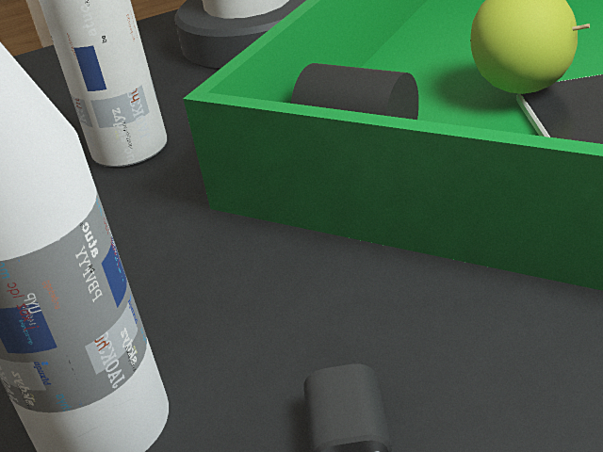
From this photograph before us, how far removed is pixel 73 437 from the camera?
0.329m

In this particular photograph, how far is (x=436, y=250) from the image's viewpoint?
1.399ft

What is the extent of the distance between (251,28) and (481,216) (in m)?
0.305

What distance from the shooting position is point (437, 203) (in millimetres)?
408

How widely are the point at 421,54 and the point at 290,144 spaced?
0.234 metres

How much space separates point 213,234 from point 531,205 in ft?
0.606

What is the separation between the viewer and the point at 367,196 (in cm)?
42.8

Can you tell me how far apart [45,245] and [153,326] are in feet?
0.468

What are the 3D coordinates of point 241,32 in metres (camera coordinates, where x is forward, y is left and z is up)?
(0.633, 0.046, 0.150)

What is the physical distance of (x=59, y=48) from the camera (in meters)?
0.505

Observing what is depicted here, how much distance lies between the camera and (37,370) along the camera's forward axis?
0.307m

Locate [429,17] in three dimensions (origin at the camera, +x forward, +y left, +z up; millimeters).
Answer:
(683, -107, 175)

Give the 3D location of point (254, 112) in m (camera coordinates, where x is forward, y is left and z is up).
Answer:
(0.433, 0.025, 0.060)

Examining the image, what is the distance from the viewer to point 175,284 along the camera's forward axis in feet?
1.444

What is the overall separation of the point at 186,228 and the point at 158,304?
0.068m

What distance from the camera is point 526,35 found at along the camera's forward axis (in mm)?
490

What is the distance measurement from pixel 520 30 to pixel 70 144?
31.0 centimetres

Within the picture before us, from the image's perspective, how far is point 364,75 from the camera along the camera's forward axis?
0.489 m
